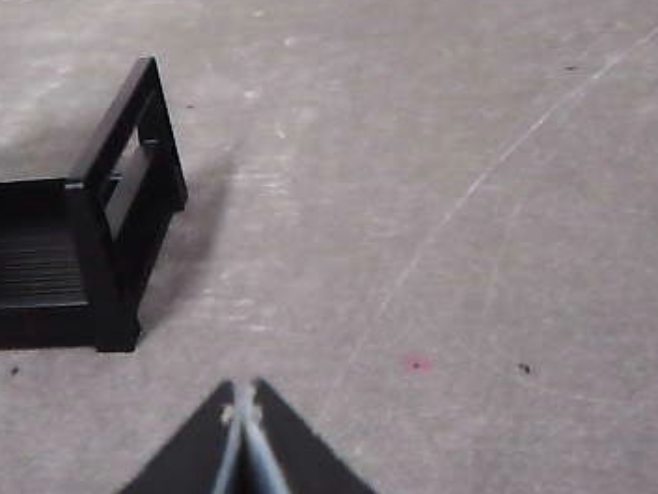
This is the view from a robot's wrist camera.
[INFO] the point at column 535, row 269 z distance from camera: 34 centimetres
[INFO] the point at column 638, row 403 z distance from camera: 28 centimetres
[INFO] the point at column 535, row 82 z distance from camera: 48 centimetres
[INFO] the point at column 356, row 407 z distance from camera: 29 centimetres
